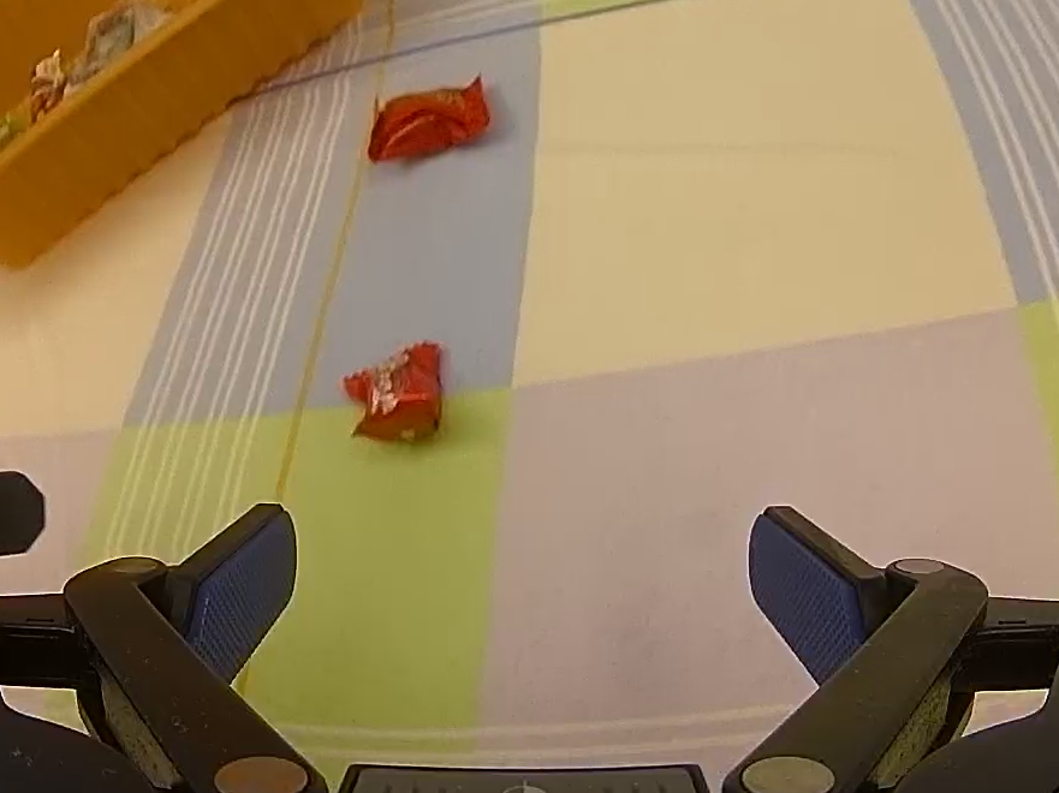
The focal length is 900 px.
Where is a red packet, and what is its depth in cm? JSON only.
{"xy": [421, 121], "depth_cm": 32.2}
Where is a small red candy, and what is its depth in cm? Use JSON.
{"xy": [402, 398], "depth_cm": 24.7}
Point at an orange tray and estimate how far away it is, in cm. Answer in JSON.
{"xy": [107, 111], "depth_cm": 34.6}
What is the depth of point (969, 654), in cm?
7.9
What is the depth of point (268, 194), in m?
0.35
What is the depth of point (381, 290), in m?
0.30
